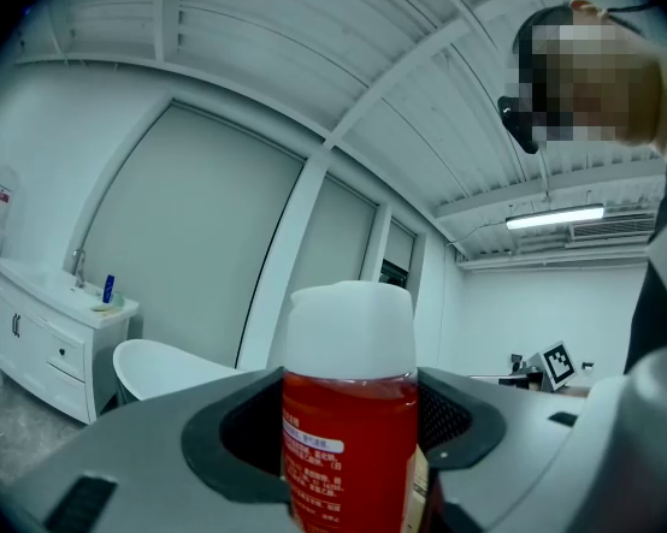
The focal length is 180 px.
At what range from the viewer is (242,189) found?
4.700 feet

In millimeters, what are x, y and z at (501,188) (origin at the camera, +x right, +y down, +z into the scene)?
(1819, -898, 1465)

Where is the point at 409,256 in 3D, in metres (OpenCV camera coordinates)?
(1.071, -0.143, 2.423)

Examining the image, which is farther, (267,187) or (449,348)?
(449,348)

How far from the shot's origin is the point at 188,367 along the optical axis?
36.01 inches

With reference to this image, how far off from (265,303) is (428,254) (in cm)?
213.3

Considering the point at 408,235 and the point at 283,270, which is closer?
the point at 283,270

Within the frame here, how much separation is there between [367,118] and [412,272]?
1.90 metres

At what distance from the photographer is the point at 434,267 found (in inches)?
93.59

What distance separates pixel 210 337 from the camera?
120.6 cm

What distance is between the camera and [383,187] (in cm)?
198.0

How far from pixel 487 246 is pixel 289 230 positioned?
123.64 inches

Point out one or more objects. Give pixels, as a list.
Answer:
- bottle [349,473]
- printed label [314,461]

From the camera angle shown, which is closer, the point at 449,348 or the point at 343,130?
the point at 343,130

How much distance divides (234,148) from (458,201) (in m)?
2.50

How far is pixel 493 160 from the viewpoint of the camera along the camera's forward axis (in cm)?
126.1

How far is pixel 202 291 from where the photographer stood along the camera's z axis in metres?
1.22

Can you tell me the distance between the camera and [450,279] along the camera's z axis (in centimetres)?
259.1
